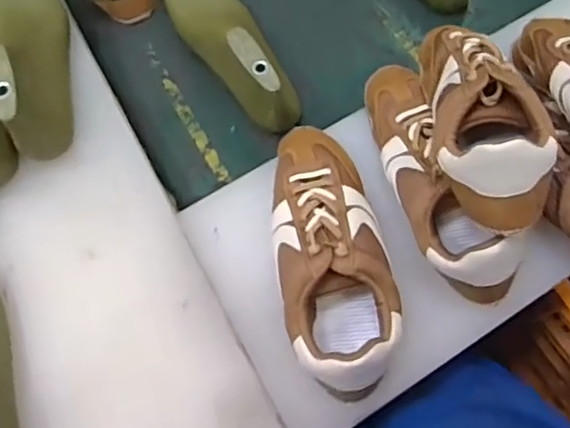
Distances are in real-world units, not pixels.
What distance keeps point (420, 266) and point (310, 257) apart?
0.12 m

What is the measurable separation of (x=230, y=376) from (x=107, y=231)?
0.18 metres

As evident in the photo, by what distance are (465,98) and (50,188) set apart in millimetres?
404

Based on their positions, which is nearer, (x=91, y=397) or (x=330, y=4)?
(x=91, y=397)

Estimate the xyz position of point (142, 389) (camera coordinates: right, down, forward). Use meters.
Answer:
(-0.117, 0.144, 0.530)

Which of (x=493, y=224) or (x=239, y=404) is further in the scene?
(x=239, y=404)

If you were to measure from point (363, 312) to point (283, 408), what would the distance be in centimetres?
10.2

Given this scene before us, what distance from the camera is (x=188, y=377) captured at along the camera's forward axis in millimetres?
529

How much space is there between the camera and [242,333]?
534mm

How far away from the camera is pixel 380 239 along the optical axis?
0.50 m

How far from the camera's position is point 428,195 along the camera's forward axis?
48.1 centimetres

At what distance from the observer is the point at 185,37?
2.198 ft

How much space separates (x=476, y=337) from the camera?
0.51m

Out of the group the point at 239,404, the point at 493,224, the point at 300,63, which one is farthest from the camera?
the point at 300,63

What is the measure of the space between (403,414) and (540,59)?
34.6cm

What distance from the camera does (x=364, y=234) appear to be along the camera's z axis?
0.49m

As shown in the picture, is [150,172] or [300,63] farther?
[300,63]

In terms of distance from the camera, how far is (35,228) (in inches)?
22.86

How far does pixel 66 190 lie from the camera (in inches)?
23.28

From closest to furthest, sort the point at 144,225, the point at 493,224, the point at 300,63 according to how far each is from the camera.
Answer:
the point at 493,224 < the point at 144,225 < the point at 300,63

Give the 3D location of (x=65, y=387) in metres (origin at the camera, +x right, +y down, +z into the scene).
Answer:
(-0.183, 0.143, 0.537)

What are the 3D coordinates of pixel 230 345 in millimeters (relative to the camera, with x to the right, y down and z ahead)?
(-45, 111, 532)

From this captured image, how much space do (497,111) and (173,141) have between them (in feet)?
1.16
